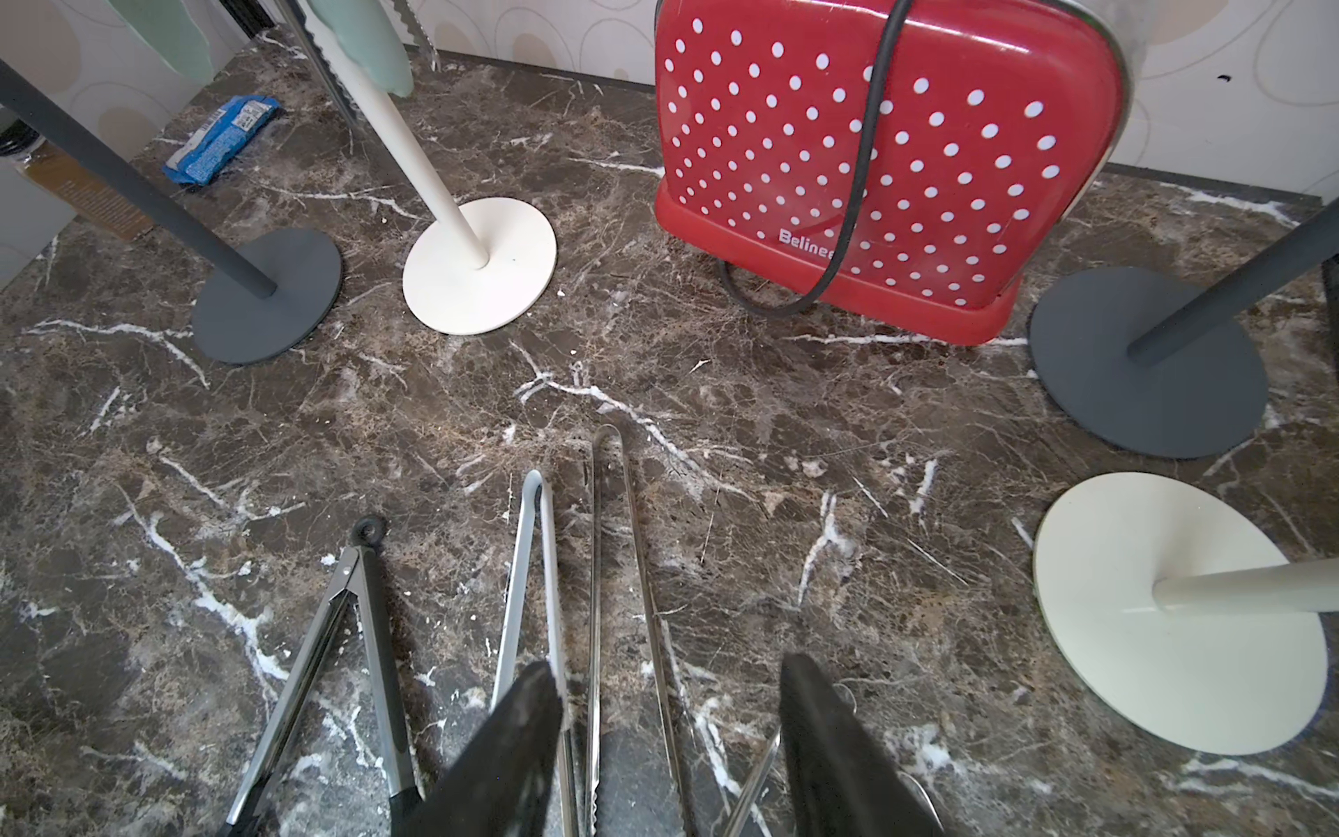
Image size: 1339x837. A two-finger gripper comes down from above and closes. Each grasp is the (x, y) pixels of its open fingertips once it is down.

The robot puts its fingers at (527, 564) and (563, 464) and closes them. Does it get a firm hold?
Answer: No

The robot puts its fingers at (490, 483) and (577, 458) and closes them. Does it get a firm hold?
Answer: No

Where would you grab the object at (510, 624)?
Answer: [[504, 575], [580, 571]]

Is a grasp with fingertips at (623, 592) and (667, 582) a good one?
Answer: Yes

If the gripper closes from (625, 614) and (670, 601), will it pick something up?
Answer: Yes

